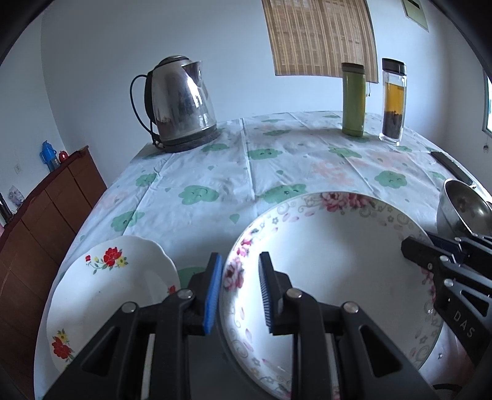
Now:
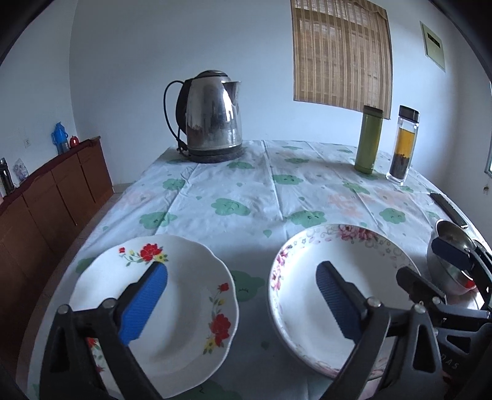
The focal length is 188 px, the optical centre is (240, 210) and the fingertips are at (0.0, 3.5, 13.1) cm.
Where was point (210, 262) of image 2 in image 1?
[162, 261]
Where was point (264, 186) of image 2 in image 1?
[238, 164]
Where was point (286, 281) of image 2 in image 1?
[251, 274]
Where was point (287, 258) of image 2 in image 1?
[253, 245]
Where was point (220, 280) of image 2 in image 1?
[170, 282]
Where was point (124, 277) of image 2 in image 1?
[93, 285]
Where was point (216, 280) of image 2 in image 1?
[166, 281]
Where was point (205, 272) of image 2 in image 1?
[159, 272]
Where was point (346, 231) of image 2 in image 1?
[331, 200]
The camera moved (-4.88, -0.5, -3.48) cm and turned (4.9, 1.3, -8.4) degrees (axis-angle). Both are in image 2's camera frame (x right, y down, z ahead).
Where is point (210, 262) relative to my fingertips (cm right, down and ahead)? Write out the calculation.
Same point in image 1: (162, 261)
Lens distortion: too large to triangulate
Depth ≈ 17.8 cm
Right of the camera ≈ -2.9 cm
Down from the camera ≈ 5.2 cm
From the fingertips = (right, down, depth) - fingertips = (-2.9, 5.2, 17.8) - (0.0, 3.5, 13.1) = (-2.9, 1.7, 4.7) cm
Between the fingers? no
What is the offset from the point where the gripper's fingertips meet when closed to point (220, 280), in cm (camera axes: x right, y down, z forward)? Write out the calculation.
Same point in image 1: (170, 282)
Lens distortion: too large to triangulate
Depth ≈ 16.1 cm
Right of the camera ≈ -1.8 cm
Down from the camera ≈ 6.4 cm
From the fingertips = (right, down, depth) - fingertips = (-1.8, 6.4, 16.1) - (0.0, 3.5, 13.1) = (-1.8, 2.9, 3.0) cm
Between the fingers? no
